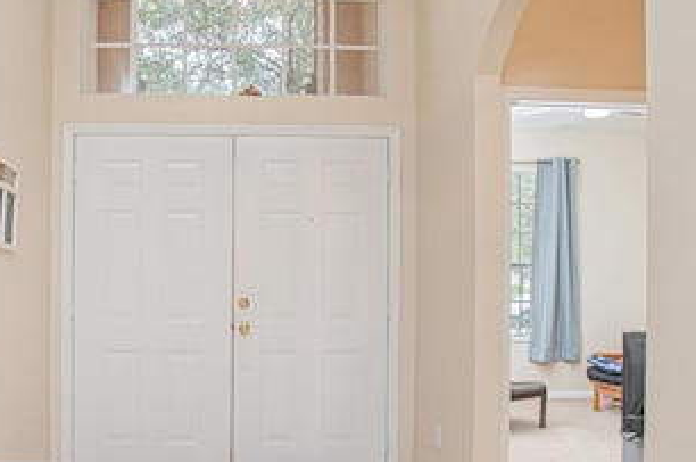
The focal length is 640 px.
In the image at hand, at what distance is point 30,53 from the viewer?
3116mm

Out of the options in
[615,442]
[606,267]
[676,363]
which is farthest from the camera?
[606,267]

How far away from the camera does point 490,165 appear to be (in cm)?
312

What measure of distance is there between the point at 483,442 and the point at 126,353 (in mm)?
1990

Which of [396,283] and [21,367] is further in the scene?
[396,283]

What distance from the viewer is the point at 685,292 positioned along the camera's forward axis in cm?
178

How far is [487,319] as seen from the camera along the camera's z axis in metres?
3.07

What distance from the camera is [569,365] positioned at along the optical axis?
7290 millimetres

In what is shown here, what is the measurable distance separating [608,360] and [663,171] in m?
5.18

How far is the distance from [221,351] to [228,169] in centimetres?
107

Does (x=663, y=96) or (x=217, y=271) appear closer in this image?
(x=663, y=96)

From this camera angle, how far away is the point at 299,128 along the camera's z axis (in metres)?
3.85

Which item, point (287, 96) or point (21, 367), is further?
point (287, 96)

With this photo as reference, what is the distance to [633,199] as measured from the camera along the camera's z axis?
7628 mm

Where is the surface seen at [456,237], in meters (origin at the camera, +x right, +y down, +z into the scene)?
(0.50, 0.05, 3.31)

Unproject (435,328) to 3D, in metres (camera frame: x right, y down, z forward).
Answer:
(0.44, 0.54, 3.54)

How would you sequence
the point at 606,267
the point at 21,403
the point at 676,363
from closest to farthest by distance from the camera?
1. the point at 676,363
2. the point at 21,403
3. the point at 606,267

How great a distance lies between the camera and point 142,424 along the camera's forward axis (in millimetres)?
3523

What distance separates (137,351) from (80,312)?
41 cm

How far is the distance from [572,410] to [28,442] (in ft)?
17.3

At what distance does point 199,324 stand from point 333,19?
201 centimetres

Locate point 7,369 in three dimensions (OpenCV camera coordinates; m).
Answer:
(-1.53, 0.62, 2.61)

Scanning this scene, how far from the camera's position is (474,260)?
3099mm
